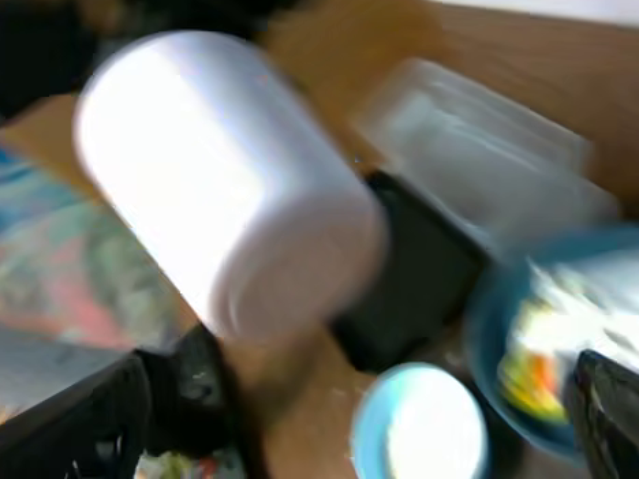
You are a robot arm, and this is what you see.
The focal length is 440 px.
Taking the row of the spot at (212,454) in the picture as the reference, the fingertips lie above it.
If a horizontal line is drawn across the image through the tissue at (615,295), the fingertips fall below it.
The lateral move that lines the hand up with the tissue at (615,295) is 23 cm right.
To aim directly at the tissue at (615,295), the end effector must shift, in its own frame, down.
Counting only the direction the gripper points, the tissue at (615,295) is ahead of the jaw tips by 25 cm.
